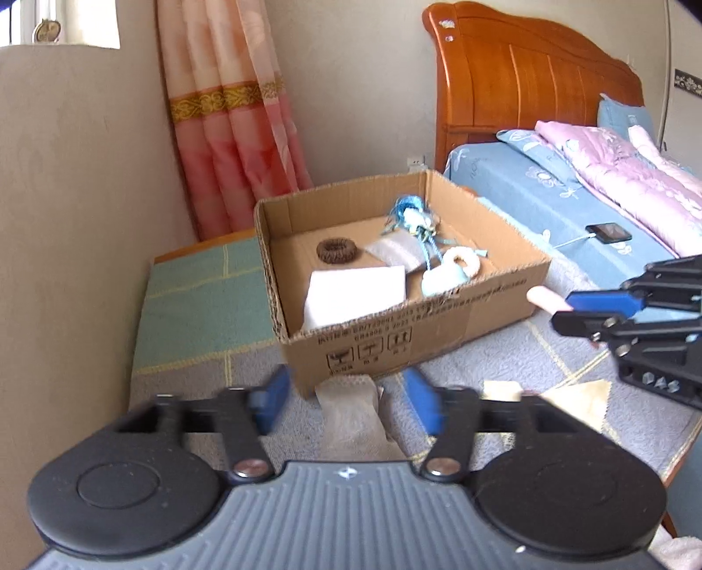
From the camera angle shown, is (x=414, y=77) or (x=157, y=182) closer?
(x=157, y=182)

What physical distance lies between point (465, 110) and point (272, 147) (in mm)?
748

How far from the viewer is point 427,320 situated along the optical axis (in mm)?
242

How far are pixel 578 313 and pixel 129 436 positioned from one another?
21.6cm

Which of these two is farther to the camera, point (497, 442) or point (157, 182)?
point (157, 182)

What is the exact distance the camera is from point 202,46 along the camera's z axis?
53.7 cm

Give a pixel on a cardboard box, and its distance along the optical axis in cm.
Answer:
[439, 320], 24.9 cm

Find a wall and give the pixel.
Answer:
(66, 197)

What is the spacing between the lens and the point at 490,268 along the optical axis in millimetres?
345

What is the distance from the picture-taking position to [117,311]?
30.3cm

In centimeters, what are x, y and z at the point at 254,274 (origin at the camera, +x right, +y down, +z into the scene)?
(-11.4, -2.5, 39.1)

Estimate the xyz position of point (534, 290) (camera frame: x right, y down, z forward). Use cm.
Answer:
(12.6, -0.3, 19.5)

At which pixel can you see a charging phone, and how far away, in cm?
(608, 233), 62.1 cm

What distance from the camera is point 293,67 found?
93.9 cm

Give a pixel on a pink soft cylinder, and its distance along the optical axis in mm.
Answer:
(546, 299), 186 mm

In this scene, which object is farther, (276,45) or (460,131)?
(460,131)

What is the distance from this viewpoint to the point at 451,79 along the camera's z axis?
952 millimetres

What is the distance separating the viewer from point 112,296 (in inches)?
11.76

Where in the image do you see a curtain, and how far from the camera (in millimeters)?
(237, 132), 691 millimeters

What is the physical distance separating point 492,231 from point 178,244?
582mm

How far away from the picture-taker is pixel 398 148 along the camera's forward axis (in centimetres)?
125.9

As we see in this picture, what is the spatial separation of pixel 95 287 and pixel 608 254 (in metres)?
0.913

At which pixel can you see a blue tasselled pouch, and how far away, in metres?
(410,215), 0.389 metres
